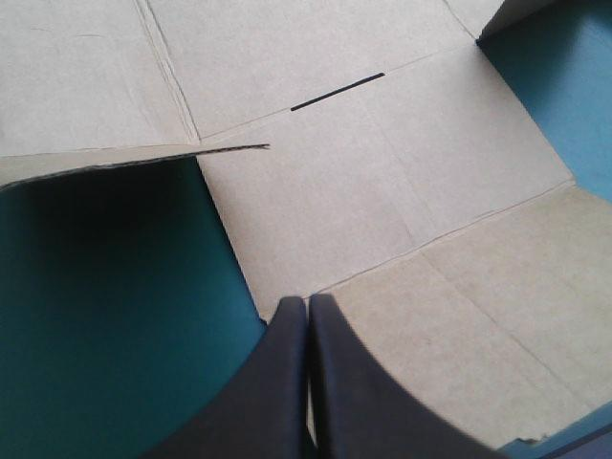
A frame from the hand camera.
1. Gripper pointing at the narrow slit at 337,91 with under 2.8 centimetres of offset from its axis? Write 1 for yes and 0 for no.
0
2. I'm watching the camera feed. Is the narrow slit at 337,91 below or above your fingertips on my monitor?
Above.
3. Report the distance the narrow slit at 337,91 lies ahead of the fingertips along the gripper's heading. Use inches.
6.9 inches.
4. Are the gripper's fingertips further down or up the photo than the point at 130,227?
Down.
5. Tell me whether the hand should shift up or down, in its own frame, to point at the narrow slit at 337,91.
Up.
